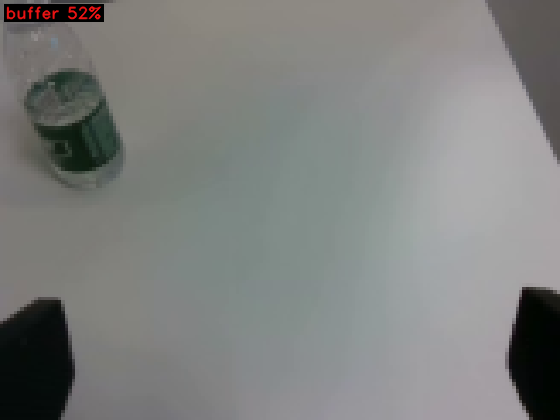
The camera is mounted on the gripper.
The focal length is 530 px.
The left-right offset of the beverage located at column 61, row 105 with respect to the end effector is 5.8in to the left.
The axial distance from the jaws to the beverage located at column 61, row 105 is 10.0in.
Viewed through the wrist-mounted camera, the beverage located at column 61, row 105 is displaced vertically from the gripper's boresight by 0.2in up.
